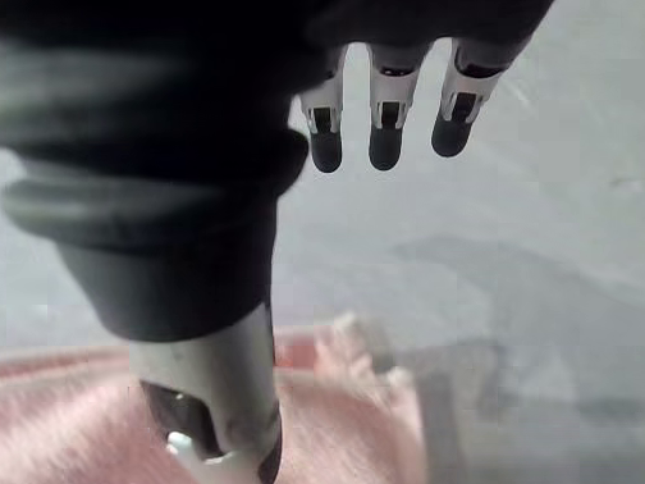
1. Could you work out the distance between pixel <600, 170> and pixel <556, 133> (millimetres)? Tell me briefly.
About 45 mm apart.
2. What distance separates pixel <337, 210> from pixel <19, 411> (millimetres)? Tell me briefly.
About 194 mm.
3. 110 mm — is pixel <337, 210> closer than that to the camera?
No
